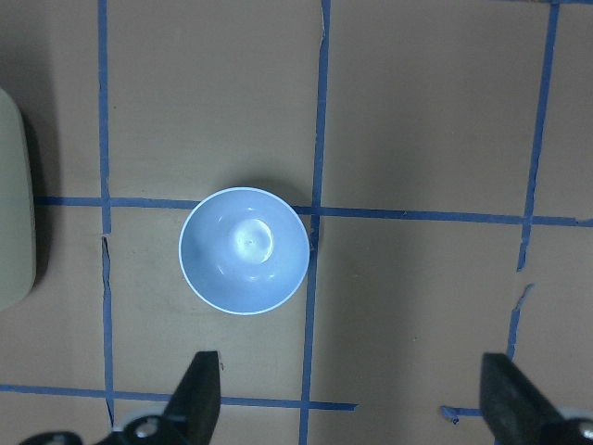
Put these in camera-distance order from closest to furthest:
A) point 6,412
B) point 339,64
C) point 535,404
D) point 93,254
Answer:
1. point 535,404
2. point 339,64
3. point 93,254
4. point 6,412

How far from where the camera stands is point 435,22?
45.9cm

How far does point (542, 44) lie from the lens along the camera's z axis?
46.0 cm

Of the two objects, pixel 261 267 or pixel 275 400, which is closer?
pixel 261 267

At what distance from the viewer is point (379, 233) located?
49.5cm

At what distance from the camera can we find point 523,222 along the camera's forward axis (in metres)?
0.489

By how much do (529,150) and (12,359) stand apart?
0.659 m

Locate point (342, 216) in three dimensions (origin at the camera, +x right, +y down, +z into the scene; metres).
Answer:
(0.050, -0.009, 0.493)

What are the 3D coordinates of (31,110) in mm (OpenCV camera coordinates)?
(-299, -127, 480)

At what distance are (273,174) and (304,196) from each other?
4.2 cm

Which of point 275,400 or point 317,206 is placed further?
point 275,400

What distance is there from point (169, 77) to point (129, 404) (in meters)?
0.396

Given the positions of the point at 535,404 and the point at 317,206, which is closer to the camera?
the point at 535,404

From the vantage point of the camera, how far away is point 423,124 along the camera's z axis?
1.558 feet

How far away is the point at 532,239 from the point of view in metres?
0.492

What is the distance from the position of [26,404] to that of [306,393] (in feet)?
1.151

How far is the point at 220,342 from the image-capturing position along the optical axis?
51.9 cm

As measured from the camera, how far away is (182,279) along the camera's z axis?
0.508 metres

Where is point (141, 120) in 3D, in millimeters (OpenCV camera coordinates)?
(-176, -115, 480)

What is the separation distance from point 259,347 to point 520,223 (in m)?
0.335

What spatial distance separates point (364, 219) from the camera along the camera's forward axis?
493mm

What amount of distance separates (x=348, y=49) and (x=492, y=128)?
180 mm

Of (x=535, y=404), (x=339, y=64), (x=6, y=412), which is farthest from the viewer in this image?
(x=6, y=412)
